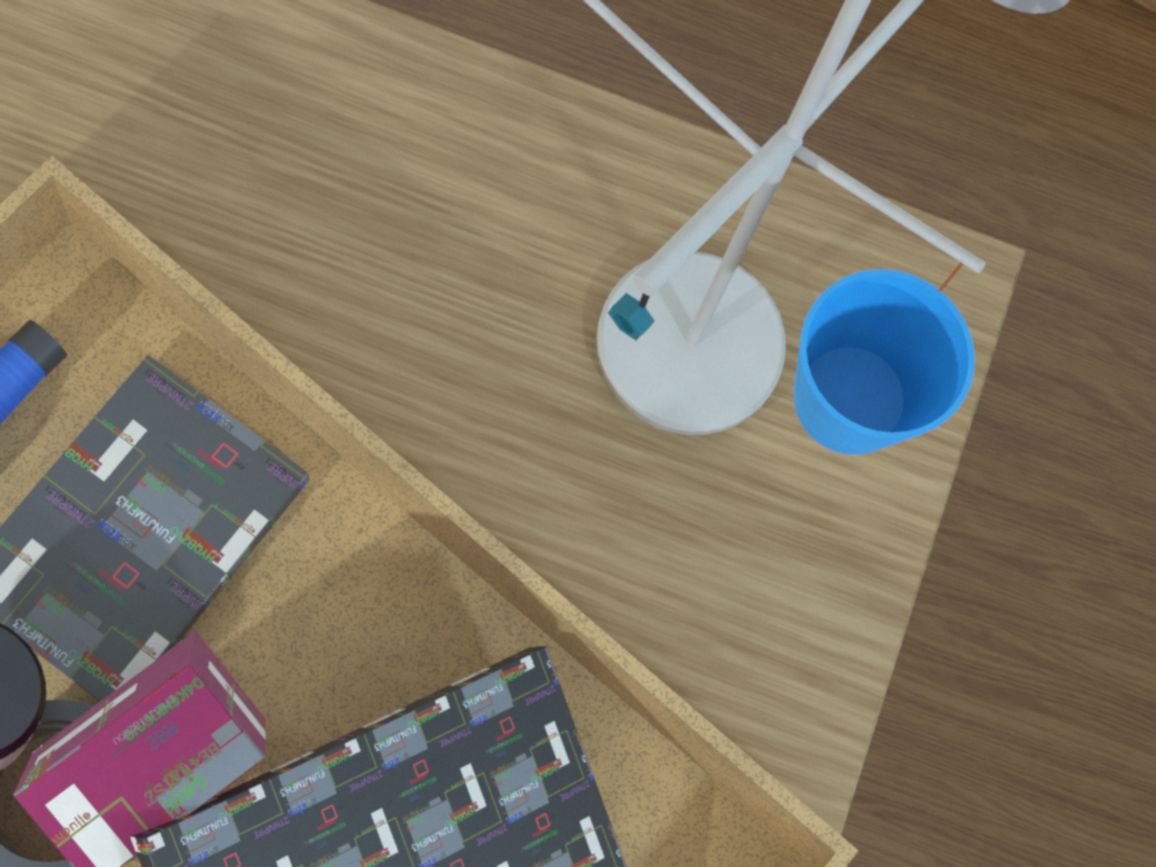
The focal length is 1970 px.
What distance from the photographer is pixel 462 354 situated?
1202 mm

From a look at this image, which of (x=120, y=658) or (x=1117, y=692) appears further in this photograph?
(x=1117, y=692)

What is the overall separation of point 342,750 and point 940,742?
1169 mm

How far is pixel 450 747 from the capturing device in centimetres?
105.0

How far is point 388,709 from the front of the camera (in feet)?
3.73

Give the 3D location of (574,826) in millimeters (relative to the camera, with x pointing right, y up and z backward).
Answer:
(-2, -216, -1083)

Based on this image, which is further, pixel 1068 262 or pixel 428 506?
pixel 1068 262

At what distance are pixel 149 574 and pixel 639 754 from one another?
0.985 ft

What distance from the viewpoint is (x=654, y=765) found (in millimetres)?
1142

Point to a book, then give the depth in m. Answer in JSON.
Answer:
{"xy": [138, 529], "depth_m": 1.133}

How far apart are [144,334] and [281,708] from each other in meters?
0.24

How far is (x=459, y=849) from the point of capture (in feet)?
3.43

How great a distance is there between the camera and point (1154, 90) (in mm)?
2298

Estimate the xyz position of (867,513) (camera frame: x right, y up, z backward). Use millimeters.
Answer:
(177, -49, -1200)

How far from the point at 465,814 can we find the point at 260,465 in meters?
0.24

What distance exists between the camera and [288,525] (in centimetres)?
115.9

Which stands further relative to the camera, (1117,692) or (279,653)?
(1117,692)

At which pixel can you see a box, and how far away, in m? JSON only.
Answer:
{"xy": [143, 756], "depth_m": 0.971}

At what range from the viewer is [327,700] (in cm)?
113.4
